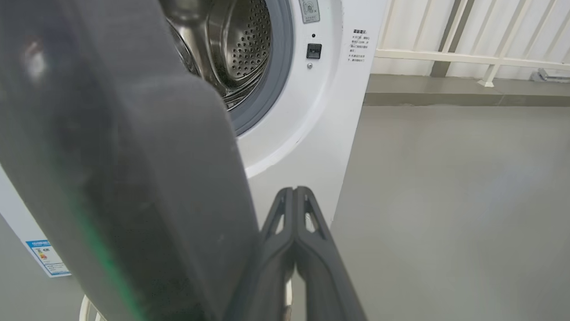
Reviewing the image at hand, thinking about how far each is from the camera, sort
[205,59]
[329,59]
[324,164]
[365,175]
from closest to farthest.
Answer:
[329,59] < [324,164] < [205,59] < [365,175]

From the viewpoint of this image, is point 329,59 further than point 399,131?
No

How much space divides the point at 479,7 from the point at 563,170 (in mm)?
776

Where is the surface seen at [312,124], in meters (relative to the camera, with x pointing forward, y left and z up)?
(0.454, -0.045, 0.057)

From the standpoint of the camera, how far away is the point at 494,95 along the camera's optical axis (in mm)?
1293

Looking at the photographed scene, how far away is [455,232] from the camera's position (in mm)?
722

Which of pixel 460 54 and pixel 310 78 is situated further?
pixel 460 54

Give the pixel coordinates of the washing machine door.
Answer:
[106, 145]

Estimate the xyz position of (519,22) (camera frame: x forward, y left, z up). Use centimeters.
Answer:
(119.0, -107.8, 63.2)

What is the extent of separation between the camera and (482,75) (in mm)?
1428

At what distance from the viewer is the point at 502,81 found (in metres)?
1.401

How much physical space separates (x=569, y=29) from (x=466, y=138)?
0.931 meters

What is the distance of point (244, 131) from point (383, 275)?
435mm

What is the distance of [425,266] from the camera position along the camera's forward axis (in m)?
0.641

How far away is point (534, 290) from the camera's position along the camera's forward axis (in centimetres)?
59.9

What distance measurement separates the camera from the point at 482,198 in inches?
32.80

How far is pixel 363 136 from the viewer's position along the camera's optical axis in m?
1.071

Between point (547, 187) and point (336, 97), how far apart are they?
93.3 cm
